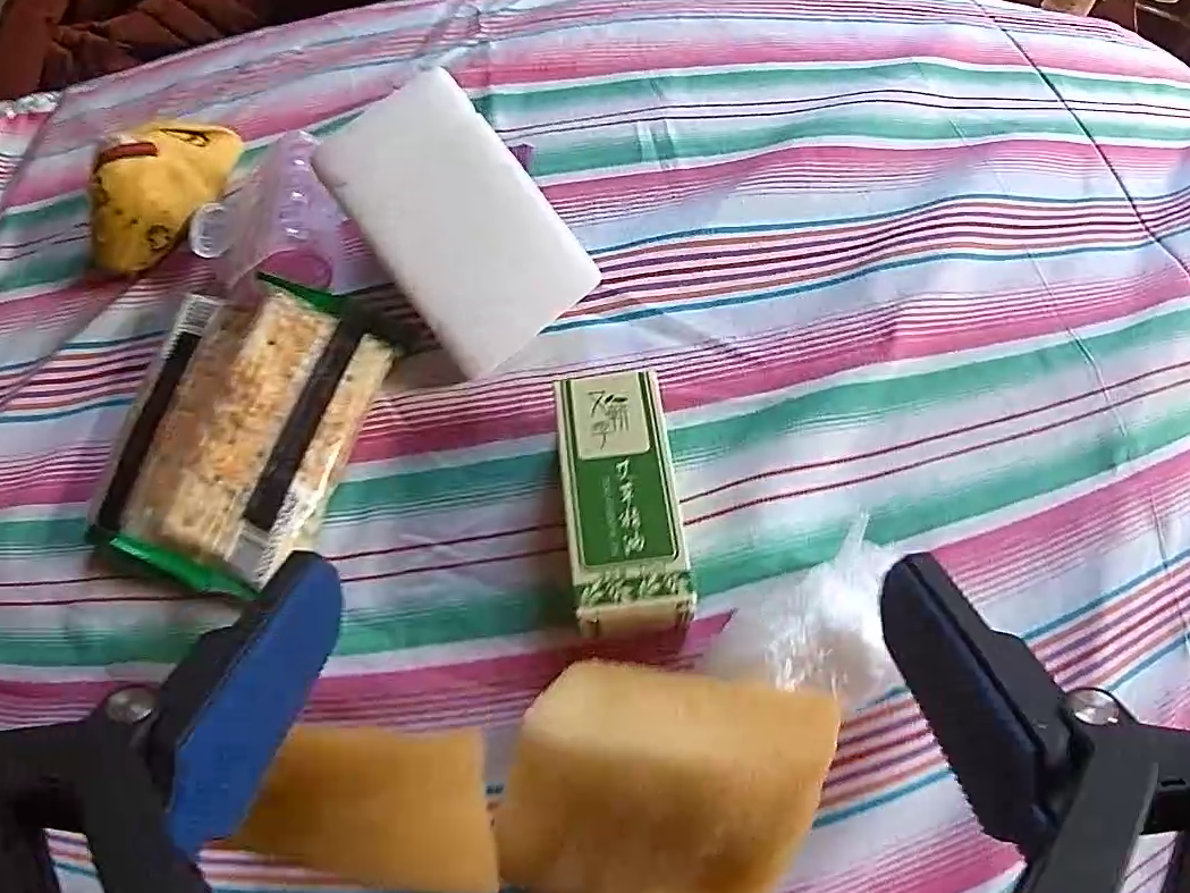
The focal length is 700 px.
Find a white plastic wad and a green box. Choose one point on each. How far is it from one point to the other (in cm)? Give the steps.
White plastic wad: at (824, 632), depth ≈ 15.7 cm
Green box: at (625, 507), depth ≈ 18.3 cm
Gap across the image ≈ 5.6 cm
Depth gap = 18.3 − 15.7 = 2.6 cm
Distance = √(gap across the image² + depth gap²) = √(5.6² + 2.6²) = 6.2 cm
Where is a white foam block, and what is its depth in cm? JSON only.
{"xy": [461, 224], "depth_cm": 22.3}
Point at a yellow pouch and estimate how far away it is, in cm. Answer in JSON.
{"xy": [160, 195], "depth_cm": 23.3}
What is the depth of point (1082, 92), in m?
0.341
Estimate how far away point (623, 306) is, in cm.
25.2
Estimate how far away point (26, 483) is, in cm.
20.3
